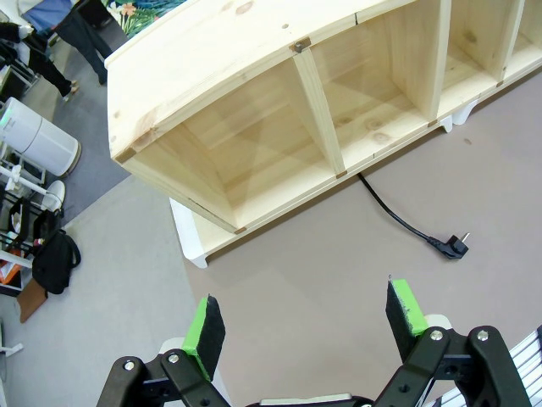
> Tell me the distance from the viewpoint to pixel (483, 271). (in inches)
Approximately 16.1 inches.
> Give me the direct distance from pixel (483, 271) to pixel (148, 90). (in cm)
My estimate is 53.7 centimeters.
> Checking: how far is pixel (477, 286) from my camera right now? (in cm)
Looks like 40.5 centimeters.
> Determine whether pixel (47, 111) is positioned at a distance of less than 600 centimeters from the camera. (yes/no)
Yes
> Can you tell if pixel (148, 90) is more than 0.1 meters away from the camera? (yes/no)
Yes
